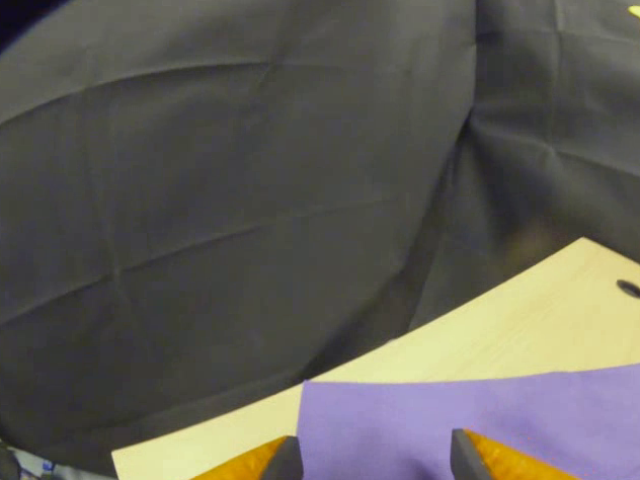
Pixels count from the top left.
- pixel (500, 78) camera distance: 0.694m
- camera range to pixel (255, 382): 0.819m
- pixel (631, 372) distance from viewpoint: 0.191m
- pixel (335, 183) distance from lens: 0.771m
